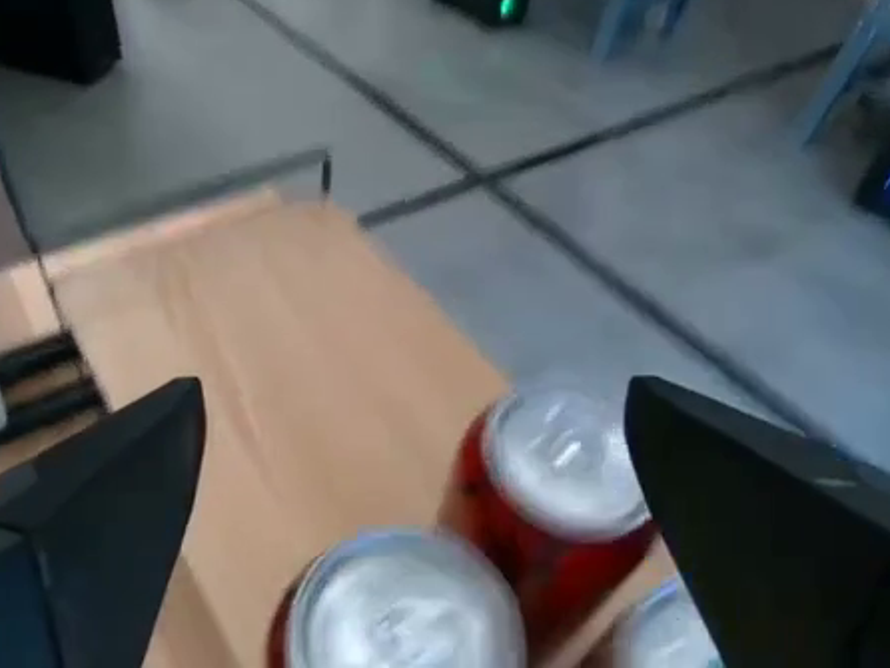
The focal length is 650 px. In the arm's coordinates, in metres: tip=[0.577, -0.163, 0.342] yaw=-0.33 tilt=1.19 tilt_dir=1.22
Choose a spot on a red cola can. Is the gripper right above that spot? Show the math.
Red cola can: at (545, 501)
Spot straight below the gripper: (385, 598)
Error right in the picture ≈ 0.045 m
Error up in the picture ≈ 0.027 m
Picture right, in the arm's axes = (cos(yaw), sin(yaw)) = (cos(-0.33), sin(-0.33)) = (0.946, -0.324)
Picture up, in the arm's axes = (-sin(yaw), cos(yaw)) = (0.324, 0.946)
Move = error right × picture right + error up × picture up = 0.045 × (0.946, -0.324) + 0.027 × (0.324, 0.946) = (0.051, 0.011) m
Target = tip + move = (0.577, -0.163) + (0.051, 0.011) = (0.628, -0.152) m
Distance to move = √(0.051² + 0.011²) = 0.052 m
Lined up (within 0.02 m)? 0.052 ≥ 0.02, so no
